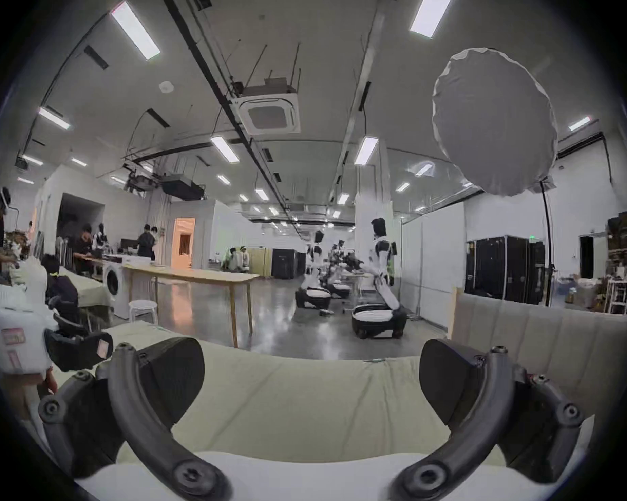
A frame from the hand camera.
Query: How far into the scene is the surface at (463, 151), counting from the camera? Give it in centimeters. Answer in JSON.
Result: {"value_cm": 82}
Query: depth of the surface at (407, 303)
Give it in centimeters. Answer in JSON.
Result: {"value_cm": 329}
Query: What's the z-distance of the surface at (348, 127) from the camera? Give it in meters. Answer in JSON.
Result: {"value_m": 4.01}
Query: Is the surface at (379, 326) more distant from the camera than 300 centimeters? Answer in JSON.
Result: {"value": false}
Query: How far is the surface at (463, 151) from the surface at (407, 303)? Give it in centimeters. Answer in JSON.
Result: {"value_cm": 307}
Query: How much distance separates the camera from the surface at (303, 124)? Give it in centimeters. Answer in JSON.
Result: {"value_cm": 526}
